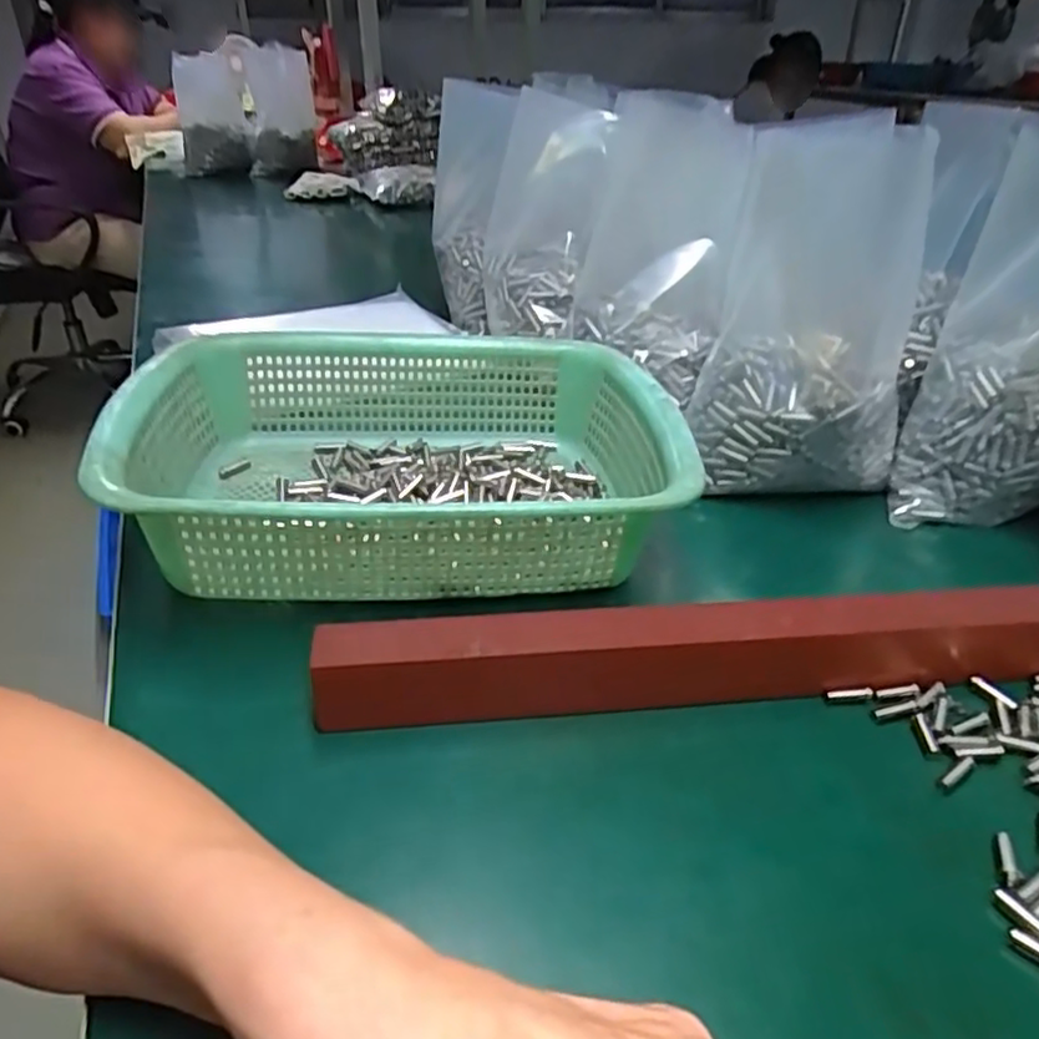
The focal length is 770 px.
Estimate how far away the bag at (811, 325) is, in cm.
49.5
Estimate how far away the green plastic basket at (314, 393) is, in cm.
44.6
